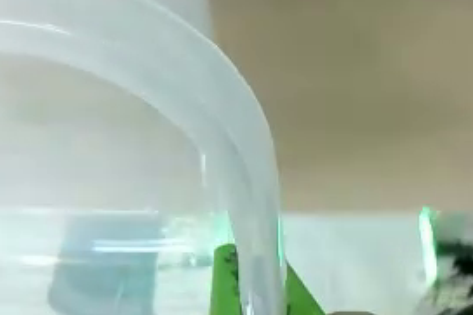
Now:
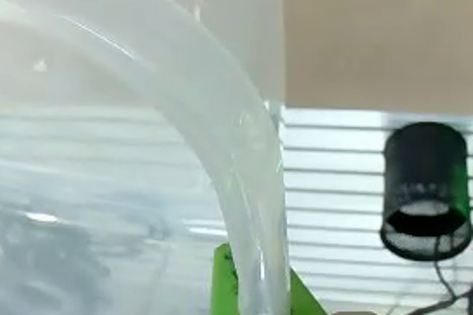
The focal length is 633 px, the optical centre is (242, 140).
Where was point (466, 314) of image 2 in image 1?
out of view
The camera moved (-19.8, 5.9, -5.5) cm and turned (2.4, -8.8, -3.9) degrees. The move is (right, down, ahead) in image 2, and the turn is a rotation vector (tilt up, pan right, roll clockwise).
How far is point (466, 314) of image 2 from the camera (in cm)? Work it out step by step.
Same point in image 1: out of view, so can't triangulate
Depth ≈ 74.7 cm
